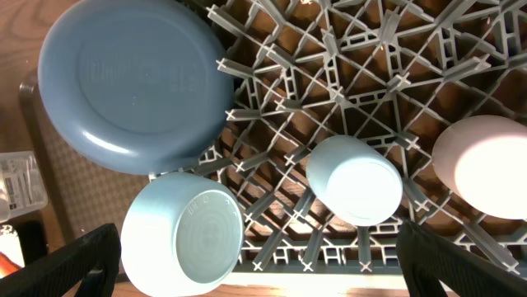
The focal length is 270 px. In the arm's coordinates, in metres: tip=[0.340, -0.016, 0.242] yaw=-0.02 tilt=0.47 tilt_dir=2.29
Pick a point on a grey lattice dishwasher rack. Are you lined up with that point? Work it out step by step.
Grey lattice dishwasher rack: pixel (326, 252)
Where the gripper would land: (316, 173)
Error right in the picture ≈ 0.001 m
Error up in the picture ≈ -0.116 m
Picture right, in the arm's axes = (cos(yaw), sin(yaw)) = (cos(-0.02), sin(-0.02)) = (1.000, -0.020)
Picture up, in the arm's axes = (-sin(yaw), cos(yaw)) = (0.020, 1.000)
Move = error right · picture right + error up · picture up = 0.001 · (1.000, -0.020) + (-0.116) · (0.020, 1.000) = (-0.001, -0.116) m
New position = tip + move = (0.340, -0.016) + (-0.001, -0.116) = (0.339, -0.132) m
Distance to move = √((-0.001)² + (-0.116)²) = 0.116 m
Lined up (within 0.02 m)? 0.116 ≥ 0.02, so no
